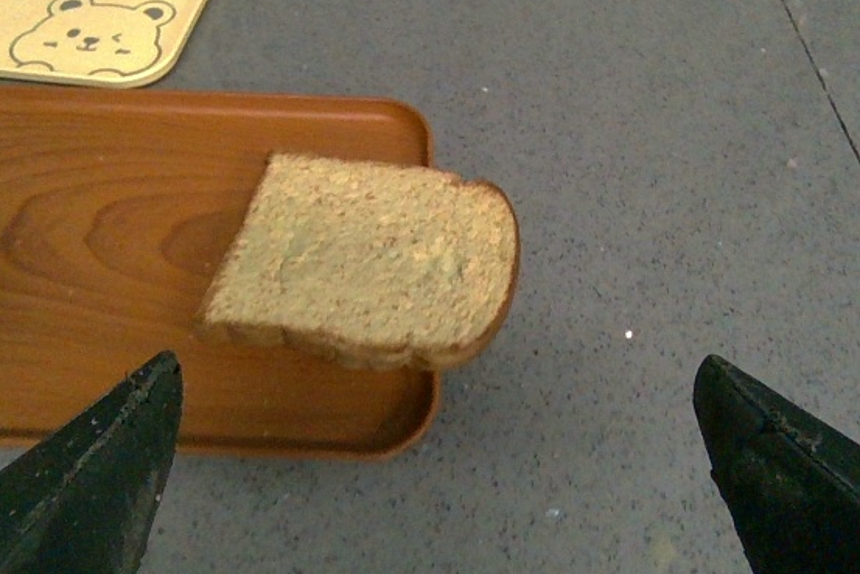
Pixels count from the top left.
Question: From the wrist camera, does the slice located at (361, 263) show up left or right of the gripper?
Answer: Left

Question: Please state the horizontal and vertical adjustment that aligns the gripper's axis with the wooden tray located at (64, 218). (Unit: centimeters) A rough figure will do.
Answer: Left: 19 centimeters, down: 9 centimeters

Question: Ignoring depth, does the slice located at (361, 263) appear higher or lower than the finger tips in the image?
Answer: Higher

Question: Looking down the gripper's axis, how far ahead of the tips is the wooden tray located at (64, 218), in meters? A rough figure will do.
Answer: 0.22 meters

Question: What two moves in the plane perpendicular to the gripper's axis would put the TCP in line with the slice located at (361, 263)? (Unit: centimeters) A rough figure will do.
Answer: Left: 2 centimeters, down: 9 centimeters

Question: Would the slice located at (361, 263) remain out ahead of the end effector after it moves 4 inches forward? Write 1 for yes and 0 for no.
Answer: 1

